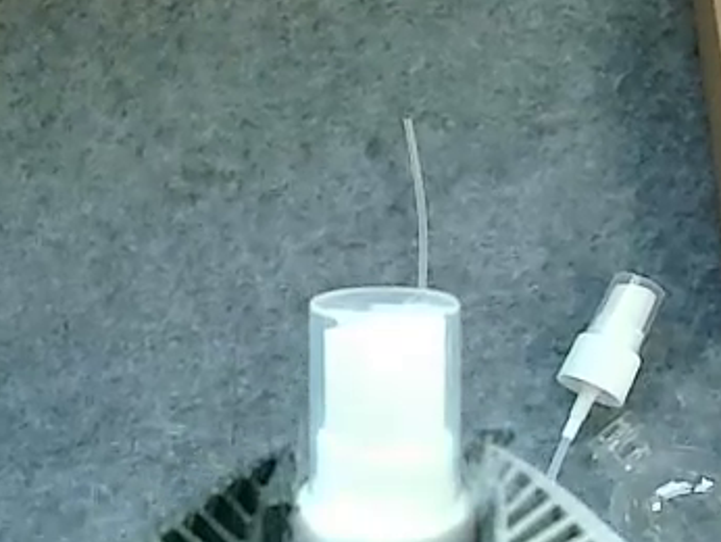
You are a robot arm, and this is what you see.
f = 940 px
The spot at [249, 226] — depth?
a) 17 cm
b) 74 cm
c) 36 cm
c
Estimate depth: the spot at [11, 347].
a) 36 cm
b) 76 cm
a
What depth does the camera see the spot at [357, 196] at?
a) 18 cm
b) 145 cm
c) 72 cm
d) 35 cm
d
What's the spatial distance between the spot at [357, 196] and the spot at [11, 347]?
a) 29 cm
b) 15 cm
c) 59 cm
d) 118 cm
b
